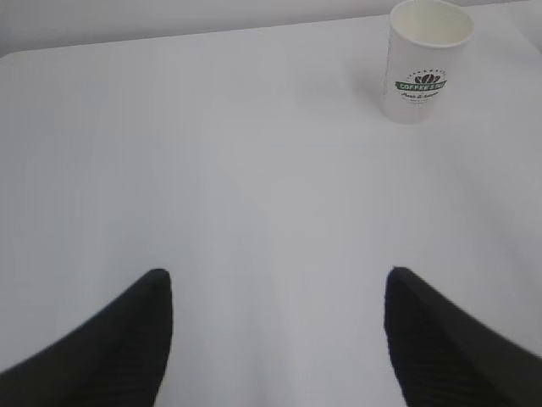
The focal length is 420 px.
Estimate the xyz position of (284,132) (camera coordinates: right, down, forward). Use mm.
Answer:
(17, -68, 495)

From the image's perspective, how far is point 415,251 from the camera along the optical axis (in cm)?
39.2

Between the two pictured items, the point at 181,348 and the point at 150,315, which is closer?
the point at 150,315

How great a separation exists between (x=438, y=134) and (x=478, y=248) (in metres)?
0.153

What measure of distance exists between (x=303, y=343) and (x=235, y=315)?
6.2cm

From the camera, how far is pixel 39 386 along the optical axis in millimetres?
66

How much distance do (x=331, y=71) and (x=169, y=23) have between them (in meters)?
0.257

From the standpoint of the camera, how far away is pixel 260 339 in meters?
0.343

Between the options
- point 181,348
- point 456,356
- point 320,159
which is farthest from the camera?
point 320,159

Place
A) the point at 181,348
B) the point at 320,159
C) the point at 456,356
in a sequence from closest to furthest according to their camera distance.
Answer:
the point at 456,356
the point at 181,348
the point at 320,159

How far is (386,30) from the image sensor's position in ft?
2.049

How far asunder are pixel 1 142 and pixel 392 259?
0.455m

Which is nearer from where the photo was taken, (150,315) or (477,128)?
(150,315)

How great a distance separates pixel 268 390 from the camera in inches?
12.56

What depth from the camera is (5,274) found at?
38.3 cm

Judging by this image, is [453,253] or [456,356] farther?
[453,253]

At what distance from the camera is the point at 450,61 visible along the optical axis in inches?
16.66

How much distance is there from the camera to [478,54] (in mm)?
582

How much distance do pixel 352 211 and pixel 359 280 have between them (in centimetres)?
7.6

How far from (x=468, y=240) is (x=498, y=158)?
0.123 m

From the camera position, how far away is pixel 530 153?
0.467 metres

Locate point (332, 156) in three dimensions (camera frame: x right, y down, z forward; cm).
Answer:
(6.9, -3.8, 47.0)

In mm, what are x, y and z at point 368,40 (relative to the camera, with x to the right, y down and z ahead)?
(142, -217, 610)
